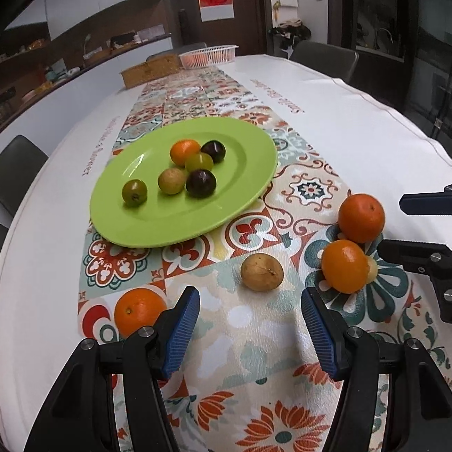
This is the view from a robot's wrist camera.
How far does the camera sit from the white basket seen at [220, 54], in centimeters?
Depth: 64.2 centimeters.

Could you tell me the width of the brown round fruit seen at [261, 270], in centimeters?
About 2.8 centimeters across.

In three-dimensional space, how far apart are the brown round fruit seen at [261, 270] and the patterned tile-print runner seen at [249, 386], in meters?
~0.078 meters

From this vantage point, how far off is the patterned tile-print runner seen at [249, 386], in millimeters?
About 112 millimeters.

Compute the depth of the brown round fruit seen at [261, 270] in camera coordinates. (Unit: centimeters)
Estimated at 13.4 centimeters.

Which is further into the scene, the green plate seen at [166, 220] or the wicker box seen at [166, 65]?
The wicker box is the more distant one.

